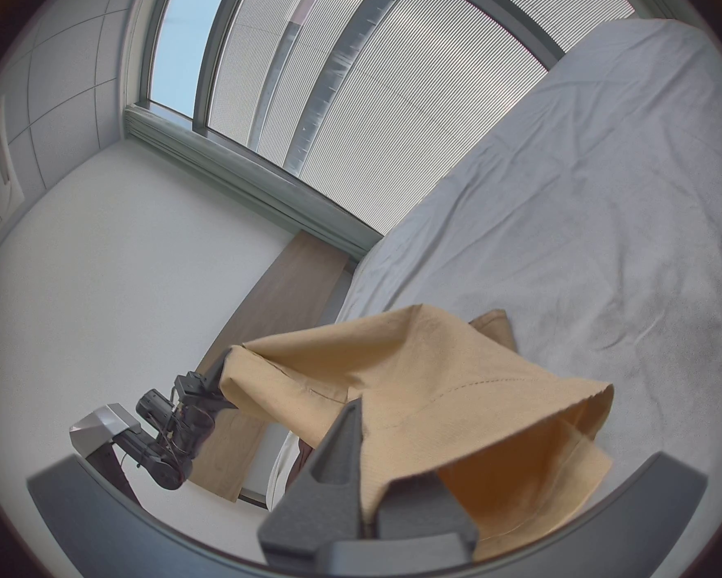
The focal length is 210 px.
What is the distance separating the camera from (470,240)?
0.436 metres

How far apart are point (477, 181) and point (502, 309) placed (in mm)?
483

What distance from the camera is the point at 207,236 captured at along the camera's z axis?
1123 mm

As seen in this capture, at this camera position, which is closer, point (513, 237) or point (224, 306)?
point (513, 237)

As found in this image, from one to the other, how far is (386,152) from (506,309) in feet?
3.609

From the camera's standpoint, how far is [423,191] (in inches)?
44.48

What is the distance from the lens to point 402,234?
0.968 meters

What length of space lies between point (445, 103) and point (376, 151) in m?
0.440

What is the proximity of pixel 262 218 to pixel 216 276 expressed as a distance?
0.573 meters

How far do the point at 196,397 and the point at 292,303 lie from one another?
0.908 metres

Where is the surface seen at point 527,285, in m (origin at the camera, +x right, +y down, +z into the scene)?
(0.234, -0.005, 0.249)

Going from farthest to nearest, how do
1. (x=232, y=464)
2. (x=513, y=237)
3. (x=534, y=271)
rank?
(x=232, y=464) > (x=513, y=237) > (x=534, y=271)

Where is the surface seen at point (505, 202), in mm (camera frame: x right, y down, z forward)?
(311, -189, 384)

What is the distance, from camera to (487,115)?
2.439 ft

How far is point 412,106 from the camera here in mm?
833

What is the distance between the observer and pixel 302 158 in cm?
119.7

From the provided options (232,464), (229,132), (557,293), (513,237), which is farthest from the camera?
(229,132)

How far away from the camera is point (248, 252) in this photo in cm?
122.6

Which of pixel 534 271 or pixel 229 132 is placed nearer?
pixel 534 271

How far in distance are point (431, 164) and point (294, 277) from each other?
0.997 metres

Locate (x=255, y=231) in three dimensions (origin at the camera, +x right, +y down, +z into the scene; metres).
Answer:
(-0.714, -0.386, 1.331)

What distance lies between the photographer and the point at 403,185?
1143 mm
